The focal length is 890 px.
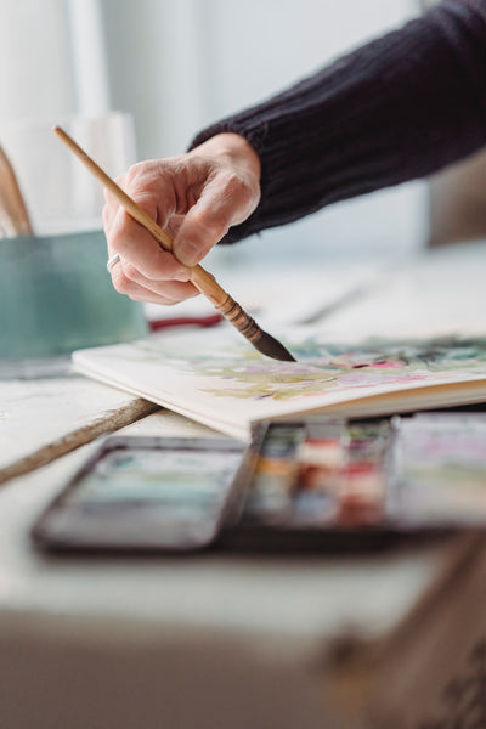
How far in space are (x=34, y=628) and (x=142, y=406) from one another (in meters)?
0.26

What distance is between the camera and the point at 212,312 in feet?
2.92

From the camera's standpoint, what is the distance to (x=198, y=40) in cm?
149

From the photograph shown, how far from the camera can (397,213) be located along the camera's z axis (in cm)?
154

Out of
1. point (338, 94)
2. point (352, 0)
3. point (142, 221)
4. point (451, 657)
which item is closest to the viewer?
point (451, 657)

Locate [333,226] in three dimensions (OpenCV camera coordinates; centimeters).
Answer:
(16, -24, 155)

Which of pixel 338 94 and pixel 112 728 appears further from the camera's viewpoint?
pixel 338 94

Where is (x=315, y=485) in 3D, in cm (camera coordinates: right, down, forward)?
(3, 5, 35)

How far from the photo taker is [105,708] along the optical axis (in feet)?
0.95

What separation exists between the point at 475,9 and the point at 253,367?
51 cm

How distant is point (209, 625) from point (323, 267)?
3.64 feet

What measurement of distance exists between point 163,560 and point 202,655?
47mm

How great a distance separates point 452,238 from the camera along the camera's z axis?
1.68 m

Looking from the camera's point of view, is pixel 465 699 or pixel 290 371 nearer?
pixel 465 699

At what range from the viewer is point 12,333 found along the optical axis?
665 millimetres

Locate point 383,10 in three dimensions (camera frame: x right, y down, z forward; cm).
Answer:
(23, -58, 147)

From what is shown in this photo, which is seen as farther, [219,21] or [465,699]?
[219,21]

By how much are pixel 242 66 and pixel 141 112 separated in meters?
0.21

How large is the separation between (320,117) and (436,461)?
496 millimetres

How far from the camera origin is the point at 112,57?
4.55 ft

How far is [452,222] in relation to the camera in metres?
1.69

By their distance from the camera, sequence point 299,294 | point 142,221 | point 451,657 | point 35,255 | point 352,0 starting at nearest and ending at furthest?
point 451,657, point 142,221, point 35,255, point 299,294, point 352,0

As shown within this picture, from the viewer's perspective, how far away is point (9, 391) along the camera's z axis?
0.62m
